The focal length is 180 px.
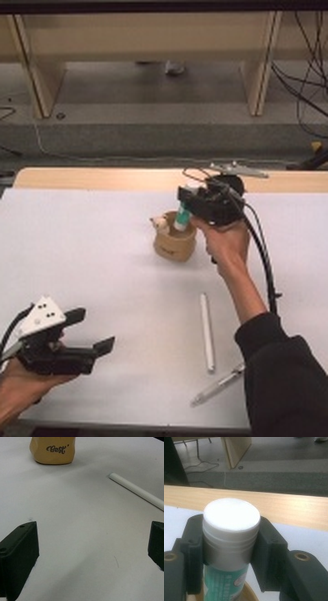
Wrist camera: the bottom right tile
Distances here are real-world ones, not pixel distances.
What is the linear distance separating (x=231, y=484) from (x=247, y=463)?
366 mm

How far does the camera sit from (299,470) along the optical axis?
1569mm

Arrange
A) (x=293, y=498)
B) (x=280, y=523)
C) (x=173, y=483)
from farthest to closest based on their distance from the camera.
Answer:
(x=173, y=483) > (x=293, y=498) > (x=280, y=523)

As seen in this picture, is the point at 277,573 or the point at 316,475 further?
the point at 316,475

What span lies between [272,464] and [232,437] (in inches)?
17.92

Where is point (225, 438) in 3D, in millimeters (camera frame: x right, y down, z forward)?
(-180, -718, 1540)

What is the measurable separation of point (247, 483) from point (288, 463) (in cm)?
42.8

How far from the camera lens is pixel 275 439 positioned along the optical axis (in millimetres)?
2074

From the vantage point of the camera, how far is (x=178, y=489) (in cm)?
45.6

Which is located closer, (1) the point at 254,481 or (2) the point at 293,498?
(2) the point at 293,498

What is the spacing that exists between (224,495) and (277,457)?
1.519 meters

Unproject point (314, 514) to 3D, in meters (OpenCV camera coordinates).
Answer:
(0.113, -0.007, 0.326)

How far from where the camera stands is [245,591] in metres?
0.150

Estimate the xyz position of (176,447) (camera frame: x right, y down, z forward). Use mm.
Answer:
(-1040, -1079, 2482)

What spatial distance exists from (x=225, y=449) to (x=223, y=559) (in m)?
1.678

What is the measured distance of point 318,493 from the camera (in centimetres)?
134.0

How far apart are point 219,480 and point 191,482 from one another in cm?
30.1

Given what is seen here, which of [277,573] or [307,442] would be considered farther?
[307,442]

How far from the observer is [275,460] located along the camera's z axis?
68.90 inches

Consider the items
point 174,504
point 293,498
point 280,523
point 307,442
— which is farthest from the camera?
point 307,442

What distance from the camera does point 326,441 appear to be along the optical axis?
6.033 feet

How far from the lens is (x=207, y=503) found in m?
0.393

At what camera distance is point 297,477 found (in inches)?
59.62
